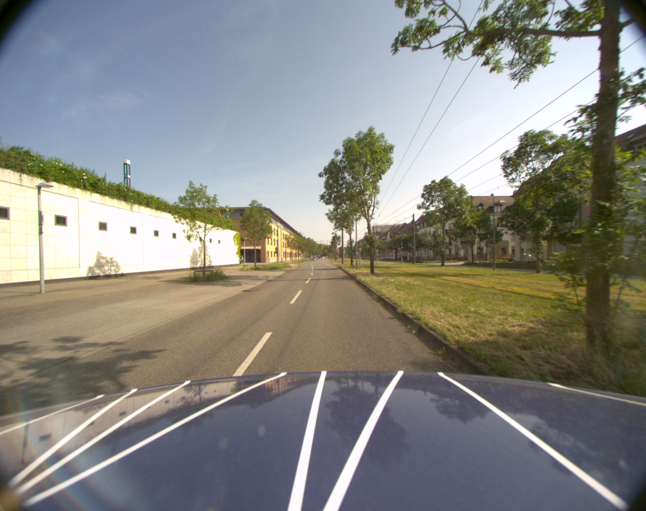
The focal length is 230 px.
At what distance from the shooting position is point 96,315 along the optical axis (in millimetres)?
6760

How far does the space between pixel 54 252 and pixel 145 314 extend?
36.5ft

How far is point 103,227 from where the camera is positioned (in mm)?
15562

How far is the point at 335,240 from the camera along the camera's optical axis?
2668 inches

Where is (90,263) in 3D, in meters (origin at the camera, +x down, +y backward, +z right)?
(0.35, -14.52, -14.97)

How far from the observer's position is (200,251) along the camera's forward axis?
27096 mm

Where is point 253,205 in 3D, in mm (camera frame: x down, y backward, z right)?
(-6235, -27205, -8459)

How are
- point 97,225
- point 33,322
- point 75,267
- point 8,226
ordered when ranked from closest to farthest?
point 33,322, point 8,226, point 75,267, point 97,225

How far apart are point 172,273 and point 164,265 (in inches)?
46.6

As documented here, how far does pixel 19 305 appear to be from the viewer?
7809mm

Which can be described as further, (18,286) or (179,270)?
(179,270)

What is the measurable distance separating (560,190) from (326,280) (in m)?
15.3

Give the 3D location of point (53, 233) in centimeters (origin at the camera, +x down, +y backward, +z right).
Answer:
(-138, -1261, -1503)

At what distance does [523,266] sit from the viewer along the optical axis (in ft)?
94.6

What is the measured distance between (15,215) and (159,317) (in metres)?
11.7

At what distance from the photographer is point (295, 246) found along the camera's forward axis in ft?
231

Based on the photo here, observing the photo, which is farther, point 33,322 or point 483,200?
point 483,200

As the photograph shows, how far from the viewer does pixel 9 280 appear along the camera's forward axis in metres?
10.8

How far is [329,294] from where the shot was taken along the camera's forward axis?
1005 cm

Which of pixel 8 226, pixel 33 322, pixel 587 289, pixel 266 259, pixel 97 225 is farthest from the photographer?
pixel 266 259

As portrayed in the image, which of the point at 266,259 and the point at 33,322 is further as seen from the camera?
the point at 266,259

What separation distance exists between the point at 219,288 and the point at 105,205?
10898mm

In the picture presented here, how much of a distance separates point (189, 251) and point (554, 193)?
31.4 metres
